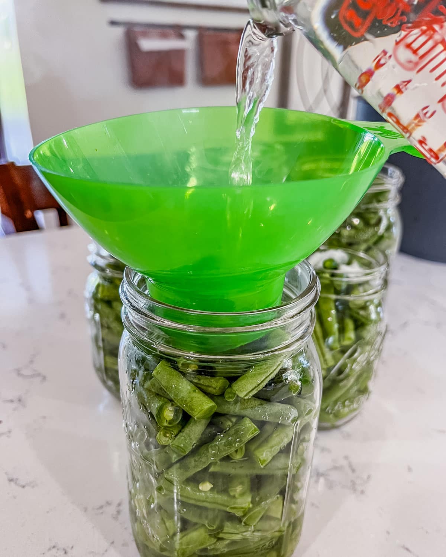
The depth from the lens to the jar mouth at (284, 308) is 31.8 cm.
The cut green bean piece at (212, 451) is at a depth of 32.5 cm.
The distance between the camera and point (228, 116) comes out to 36.0 cm.
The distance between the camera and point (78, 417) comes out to 44.2 cm.
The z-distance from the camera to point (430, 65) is 28.5 cm.
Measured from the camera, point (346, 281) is 41.8 cm away.
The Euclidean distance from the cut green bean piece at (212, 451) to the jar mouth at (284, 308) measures 7.0 cm.
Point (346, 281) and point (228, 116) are 11.9 cm apart.
